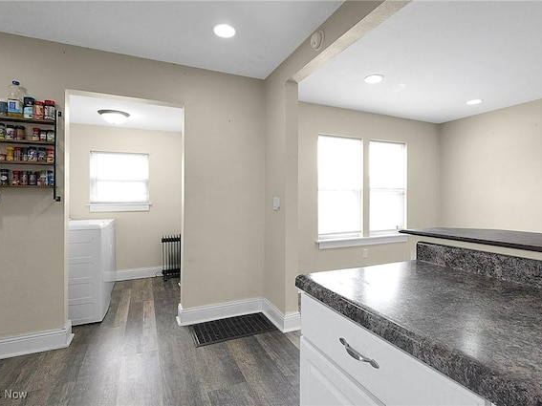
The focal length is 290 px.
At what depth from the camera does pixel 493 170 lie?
4107 millimetres

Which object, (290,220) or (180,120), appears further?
(180,120)

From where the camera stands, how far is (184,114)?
2.88m

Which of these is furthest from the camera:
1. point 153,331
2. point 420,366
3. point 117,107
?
point 117,107

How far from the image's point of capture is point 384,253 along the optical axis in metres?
4.39

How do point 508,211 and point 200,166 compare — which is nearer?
point 200,166

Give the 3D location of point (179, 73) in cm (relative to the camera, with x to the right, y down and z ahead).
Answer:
(-89, -126, 286)

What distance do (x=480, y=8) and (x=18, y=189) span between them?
3.65 m

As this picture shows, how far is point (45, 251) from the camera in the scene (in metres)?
2.45

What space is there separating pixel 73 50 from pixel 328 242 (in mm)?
3390

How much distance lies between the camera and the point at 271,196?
3.02 m

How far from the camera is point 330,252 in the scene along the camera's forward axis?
402cm

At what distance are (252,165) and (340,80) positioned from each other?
1337 mm

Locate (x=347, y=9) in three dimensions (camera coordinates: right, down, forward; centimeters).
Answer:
(51, -128, 190)

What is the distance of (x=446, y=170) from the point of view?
475 centimetres

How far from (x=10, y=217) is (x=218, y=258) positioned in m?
1.71

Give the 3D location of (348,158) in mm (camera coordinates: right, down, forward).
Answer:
(1139, -657, 4227)

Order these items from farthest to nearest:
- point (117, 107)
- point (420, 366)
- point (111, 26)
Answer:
point (117, 107), point (111, 26), point (420, 366)

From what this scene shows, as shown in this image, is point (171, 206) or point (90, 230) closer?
point (90, 230)

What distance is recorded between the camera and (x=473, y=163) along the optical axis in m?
4.35

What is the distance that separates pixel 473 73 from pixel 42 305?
449 centimetres

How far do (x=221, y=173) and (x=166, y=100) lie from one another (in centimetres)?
85

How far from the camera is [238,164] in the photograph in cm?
309
